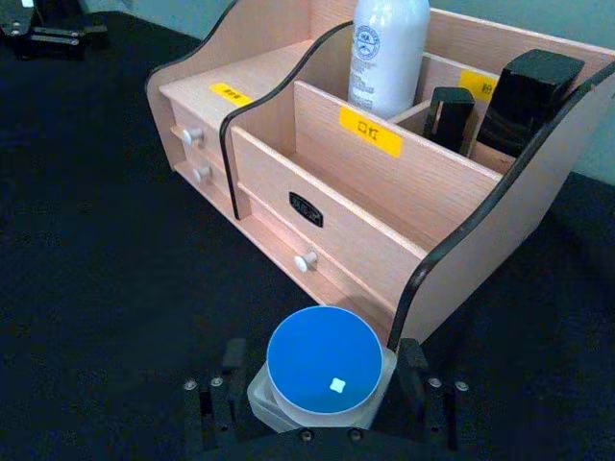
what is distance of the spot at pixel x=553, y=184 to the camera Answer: About 24.9 cm.
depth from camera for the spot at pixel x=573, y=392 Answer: 21.2 cm, roughly.
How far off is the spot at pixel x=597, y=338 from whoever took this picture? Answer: The camera is 23.5 cm from the spot at pixel x=597, y=338.
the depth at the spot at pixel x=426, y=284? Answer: 16.6 cm, roughly.
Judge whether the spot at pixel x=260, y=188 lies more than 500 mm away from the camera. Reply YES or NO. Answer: NO
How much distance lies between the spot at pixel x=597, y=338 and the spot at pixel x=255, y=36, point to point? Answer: They're about 35.8 cm apart.
